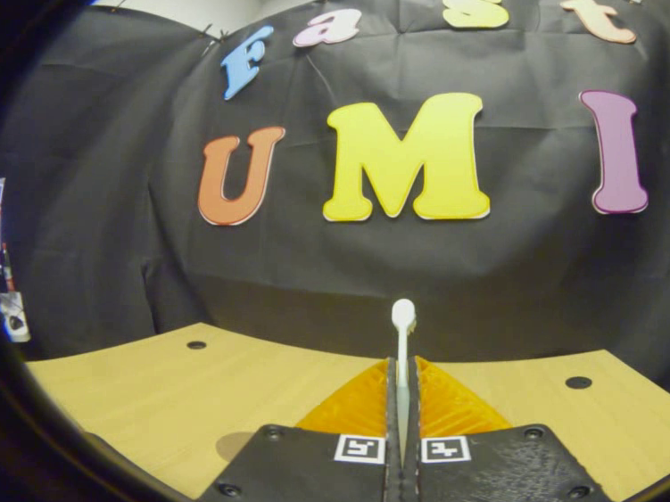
Given 0.3 m, is point (x=197, y=362) nearer the camera than that?
Answer: No.
Which one is less deep in the scene, point (x=272, y=301) or point (x=461, y=139)?
Answer: The closer one is point (x=461, y=139).
Point (x=432, y=185) is less than 1.2 m from camera, true?
Answer: Yes.
Can you tell how far point (x=173, y=168) is from the camera in meters?
Answer: I'd estimate 0.856 m.
Could you work out the distance between point (x=173, y=168) and point (x=197, y=362) in meters?
Answer: Around 0.708 m.
How far does the camera sit from point (x=321, y=180) in meters?
Answer: Approximately 0.644 m.
